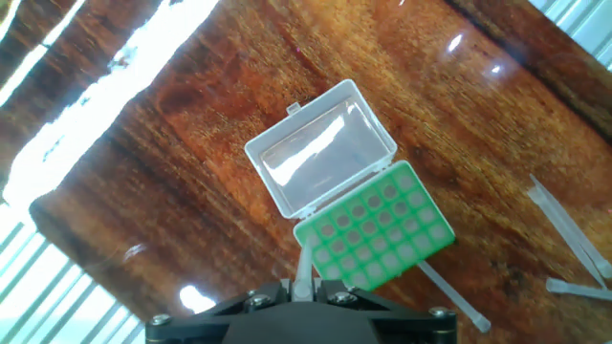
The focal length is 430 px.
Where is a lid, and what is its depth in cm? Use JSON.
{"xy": [330, 144], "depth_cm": 52.7}
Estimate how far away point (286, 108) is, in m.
0.534
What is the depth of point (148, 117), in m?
0.546
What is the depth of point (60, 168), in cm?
55.6
